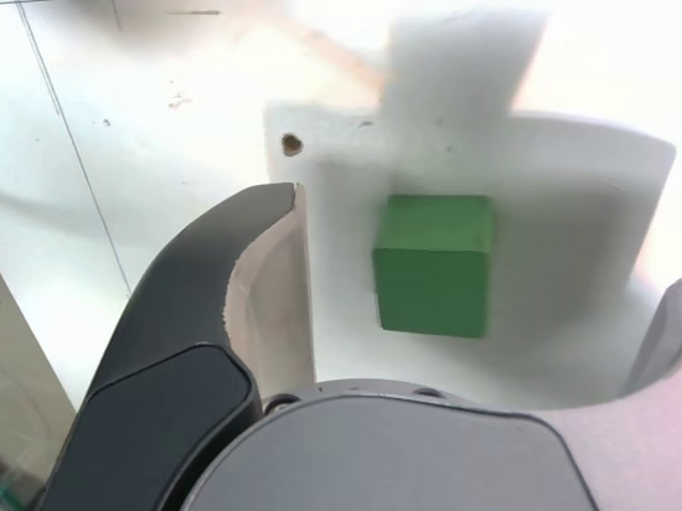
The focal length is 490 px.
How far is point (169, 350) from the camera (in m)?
0.074
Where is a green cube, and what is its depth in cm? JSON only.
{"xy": [432, 253], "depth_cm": 16.8}
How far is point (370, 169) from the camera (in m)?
0.200
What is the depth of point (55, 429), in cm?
218.2
